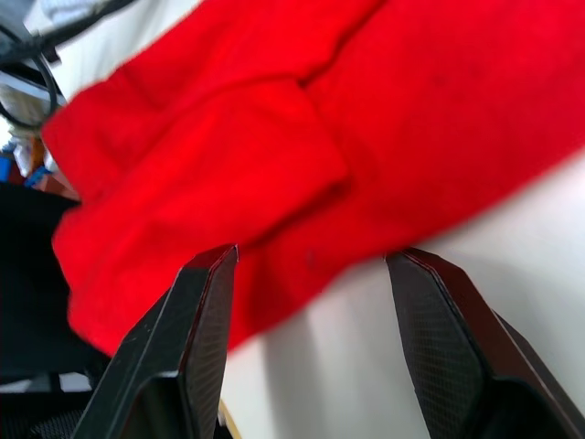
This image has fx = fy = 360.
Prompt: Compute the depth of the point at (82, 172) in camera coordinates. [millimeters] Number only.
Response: 170

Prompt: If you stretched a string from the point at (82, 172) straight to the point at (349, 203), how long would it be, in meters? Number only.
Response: 0.139

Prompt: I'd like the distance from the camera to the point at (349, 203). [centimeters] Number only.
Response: 9.6

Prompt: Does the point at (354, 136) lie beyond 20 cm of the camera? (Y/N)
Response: N

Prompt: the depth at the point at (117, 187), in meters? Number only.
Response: 0.144

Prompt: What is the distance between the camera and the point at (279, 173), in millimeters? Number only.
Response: 106

